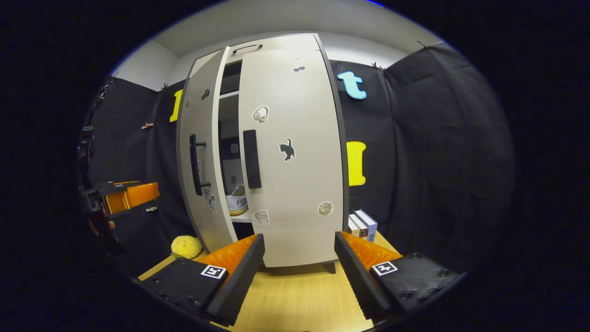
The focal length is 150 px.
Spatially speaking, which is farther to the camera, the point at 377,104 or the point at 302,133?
the point at 377,104

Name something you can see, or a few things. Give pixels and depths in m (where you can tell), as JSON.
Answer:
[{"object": "white shoe cabinet", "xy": [300, 82], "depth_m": 0.332}, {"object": "yellow plush toy", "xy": [185, 246], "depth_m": 0.486}, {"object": "table", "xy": [295, 295]}]

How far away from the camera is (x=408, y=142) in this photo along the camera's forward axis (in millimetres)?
757

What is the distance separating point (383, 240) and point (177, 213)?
120.4 cm

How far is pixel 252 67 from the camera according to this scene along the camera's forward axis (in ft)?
1.048

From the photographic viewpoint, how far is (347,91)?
82.6 cm

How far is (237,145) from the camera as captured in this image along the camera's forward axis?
66.6 cm

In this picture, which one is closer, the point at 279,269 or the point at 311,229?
the point at 311,229

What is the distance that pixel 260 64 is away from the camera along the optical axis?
32.0 centimetres

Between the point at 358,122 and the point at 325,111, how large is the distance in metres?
0.631

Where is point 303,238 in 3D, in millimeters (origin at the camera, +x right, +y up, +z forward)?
(21, -215, 367)

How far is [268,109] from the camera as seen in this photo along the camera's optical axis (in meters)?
0.329

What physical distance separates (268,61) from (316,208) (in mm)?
505

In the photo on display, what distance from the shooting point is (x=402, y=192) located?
0.824m

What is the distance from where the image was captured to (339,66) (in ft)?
2.691

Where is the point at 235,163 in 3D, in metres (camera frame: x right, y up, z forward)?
(-0.295, 0.039, 0.674)

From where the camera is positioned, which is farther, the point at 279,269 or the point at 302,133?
the point at 279,269

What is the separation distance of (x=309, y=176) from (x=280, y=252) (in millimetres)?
272
